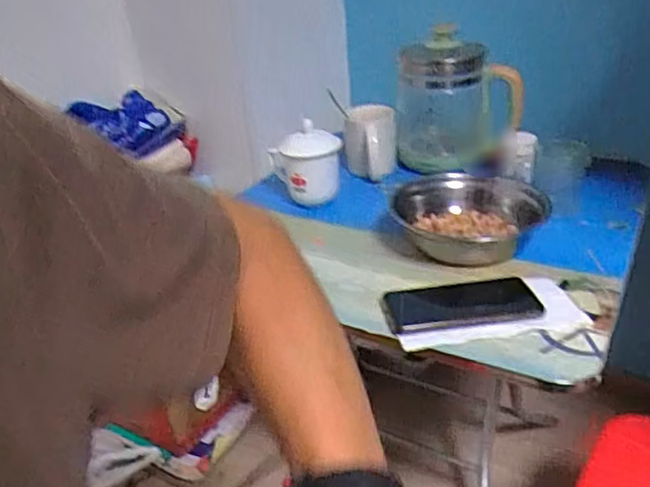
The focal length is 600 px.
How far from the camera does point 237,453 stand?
1.100 meters

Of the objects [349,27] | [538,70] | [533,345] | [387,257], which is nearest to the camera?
[533,345]

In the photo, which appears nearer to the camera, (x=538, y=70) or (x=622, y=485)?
(x=622, y=485)

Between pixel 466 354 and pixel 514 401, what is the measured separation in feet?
1.638

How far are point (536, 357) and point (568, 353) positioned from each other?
3.4 centimetres

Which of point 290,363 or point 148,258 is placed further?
point 290,363

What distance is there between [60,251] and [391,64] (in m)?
0.803

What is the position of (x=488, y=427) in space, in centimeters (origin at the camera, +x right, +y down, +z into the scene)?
(29.8, 33.5, 110.1)

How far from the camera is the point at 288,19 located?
1.049 metres

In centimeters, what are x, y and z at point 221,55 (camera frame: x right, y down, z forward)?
(-20.0, -36.5, 117.2)

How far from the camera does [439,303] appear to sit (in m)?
0.699

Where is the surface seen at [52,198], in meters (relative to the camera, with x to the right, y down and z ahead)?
(-0.097, -0.016, 0.216)

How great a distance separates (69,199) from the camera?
0.736 ft

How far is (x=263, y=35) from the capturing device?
1.114 m

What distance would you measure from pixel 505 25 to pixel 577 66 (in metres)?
0.134

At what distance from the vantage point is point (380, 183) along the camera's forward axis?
3.103ft

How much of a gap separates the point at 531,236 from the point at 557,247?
0.036 metres

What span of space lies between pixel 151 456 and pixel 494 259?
68.9cm

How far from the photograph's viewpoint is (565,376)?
22.13 inches

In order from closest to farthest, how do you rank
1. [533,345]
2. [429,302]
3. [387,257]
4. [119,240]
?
[119,240]
[533,345]
[429,302]
[387,257]

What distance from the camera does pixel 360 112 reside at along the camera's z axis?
0.933 m

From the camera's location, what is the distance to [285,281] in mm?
360

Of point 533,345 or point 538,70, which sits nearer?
point 533,345
